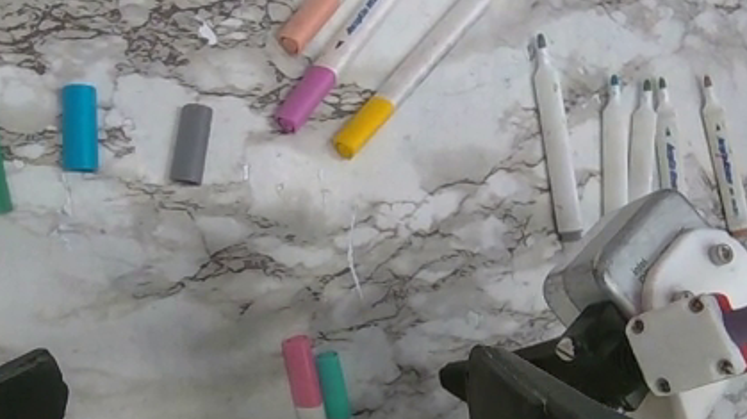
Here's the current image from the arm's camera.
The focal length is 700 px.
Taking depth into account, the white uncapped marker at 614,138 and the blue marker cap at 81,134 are 300 mm apart.
